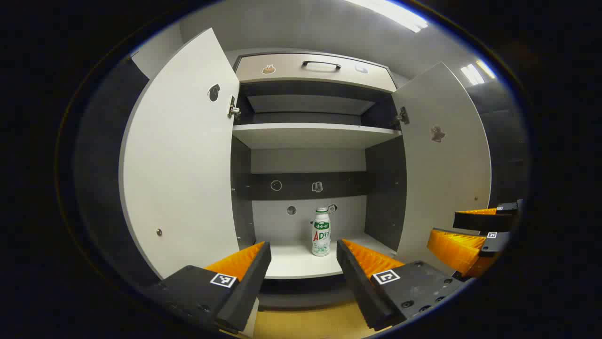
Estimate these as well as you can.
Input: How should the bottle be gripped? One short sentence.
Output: Grip it gently around the middle from both sides and keep it upright.
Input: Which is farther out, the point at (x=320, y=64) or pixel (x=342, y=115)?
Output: Pixel (x=342, y=115)
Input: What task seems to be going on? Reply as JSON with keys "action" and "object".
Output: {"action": "reach for", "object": "bottle"}
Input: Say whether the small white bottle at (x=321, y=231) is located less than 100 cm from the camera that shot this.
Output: Yes
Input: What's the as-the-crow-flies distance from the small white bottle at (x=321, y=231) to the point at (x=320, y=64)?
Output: 61.4 cm
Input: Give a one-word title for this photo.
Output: Cabinet
